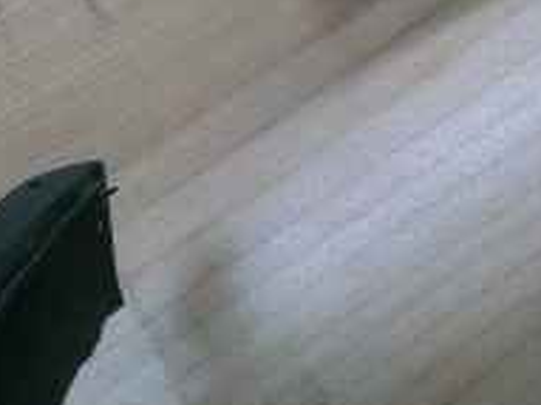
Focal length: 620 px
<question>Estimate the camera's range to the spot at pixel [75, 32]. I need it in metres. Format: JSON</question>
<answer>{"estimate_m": 0.144}</answer>
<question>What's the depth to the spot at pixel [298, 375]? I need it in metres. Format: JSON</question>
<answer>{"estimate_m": 0.119}</answer>
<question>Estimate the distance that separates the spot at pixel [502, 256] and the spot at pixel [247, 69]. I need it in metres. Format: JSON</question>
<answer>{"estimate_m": 0.066}</answer>
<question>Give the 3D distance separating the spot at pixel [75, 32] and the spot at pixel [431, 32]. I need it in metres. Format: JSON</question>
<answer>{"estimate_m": 0.082}</answer>
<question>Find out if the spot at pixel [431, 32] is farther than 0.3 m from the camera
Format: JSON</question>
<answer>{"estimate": false}</answer>
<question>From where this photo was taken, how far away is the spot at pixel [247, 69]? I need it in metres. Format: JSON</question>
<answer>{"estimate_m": 0.135}</answer>
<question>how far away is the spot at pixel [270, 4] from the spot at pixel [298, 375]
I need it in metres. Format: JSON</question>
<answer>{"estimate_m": 0.080}</answer>
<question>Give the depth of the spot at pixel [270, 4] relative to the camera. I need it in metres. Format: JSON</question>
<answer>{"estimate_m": 0.138}</answer>
